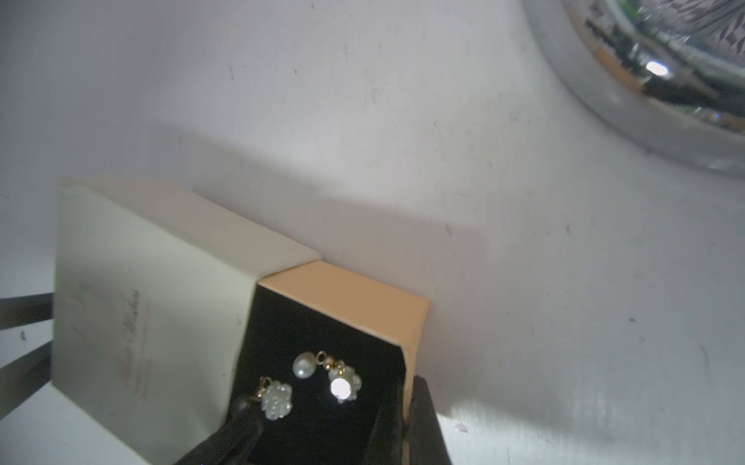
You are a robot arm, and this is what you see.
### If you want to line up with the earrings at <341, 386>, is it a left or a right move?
I'm going with left.

